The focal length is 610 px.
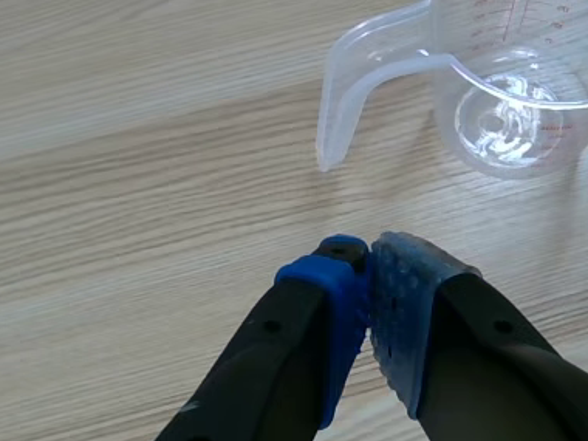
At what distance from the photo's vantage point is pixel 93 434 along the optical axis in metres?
0.266

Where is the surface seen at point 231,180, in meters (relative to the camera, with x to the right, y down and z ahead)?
(-0.031, -0.020, 0.310)

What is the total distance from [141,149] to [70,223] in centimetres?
5.3

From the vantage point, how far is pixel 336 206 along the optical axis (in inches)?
11.65

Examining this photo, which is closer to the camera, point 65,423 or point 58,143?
point 65,423

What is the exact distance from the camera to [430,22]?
0.231 metres

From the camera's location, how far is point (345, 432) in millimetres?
252

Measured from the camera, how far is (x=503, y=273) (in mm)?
271

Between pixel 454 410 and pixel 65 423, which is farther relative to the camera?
pixel 65 423

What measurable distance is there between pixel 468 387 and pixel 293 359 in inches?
1.07

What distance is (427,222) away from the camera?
286 millimetres

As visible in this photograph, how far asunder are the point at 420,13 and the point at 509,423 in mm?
185

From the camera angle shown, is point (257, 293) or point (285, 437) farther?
point (257, 293)

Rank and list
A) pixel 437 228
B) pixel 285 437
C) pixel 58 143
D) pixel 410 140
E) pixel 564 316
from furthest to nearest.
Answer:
pixel 58 143 > pixel 410 140 > pixel 437 228 > pixel 564 316 > pixel 285 437

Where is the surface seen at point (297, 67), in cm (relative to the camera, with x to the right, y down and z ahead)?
(0.2, -8.3, 33.3)

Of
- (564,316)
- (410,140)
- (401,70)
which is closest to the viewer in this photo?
(401,70)

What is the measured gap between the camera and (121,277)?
0.969 ft

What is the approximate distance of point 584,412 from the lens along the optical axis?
68 millimetres

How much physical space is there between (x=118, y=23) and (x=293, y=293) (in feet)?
1.021

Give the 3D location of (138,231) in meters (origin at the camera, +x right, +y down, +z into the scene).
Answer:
(-0.076, 0.006, 0.305)

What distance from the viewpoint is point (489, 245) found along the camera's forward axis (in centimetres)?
27.7

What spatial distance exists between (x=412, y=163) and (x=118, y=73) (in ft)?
0.568

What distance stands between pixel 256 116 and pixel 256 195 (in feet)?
0.153
